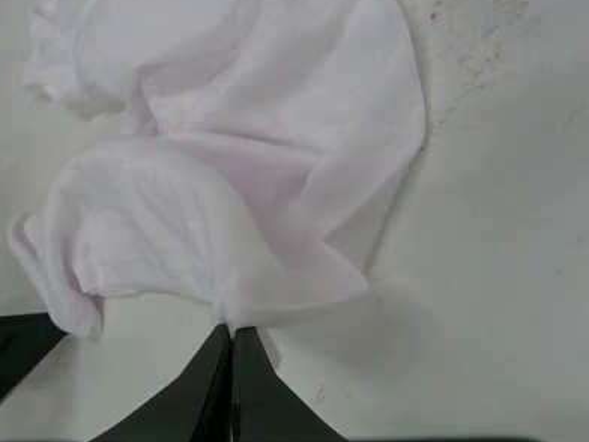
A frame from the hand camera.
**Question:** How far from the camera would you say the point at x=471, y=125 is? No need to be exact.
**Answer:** 21 centimeters.

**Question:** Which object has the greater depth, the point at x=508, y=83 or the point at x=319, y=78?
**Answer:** The point at x=319, y=78.

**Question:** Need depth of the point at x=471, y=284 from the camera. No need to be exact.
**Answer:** 21 centimeters.

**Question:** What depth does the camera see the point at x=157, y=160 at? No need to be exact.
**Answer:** 26 centimeters.

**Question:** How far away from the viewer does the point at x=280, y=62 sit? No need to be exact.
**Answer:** 25 centimeters.

